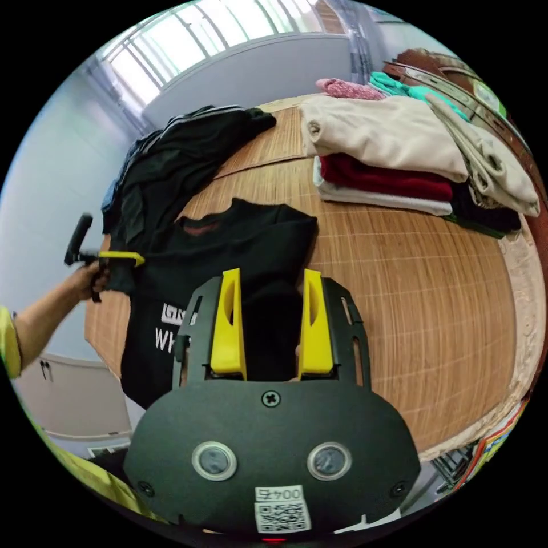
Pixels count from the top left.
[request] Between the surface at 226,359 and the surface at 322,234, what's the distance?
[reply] 23.8 cm.
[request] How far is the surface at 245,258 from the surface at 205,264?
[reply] 9.2 cm.
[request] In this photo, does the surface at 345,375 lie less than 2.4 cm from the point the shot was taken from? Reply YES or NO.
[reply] NO.
